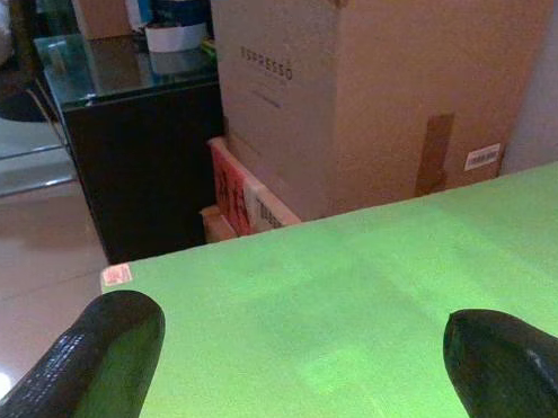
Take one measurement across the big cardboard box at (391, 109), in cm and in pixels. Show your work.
Physical span ≈ 42.9 cm
Edges: (224, 109), (517, 109)
Apparent span = 517 - 224 = 293 px
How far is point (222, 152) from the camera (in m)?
0.803
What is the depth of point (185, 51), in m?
0.916
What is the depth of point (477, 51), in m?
0.522
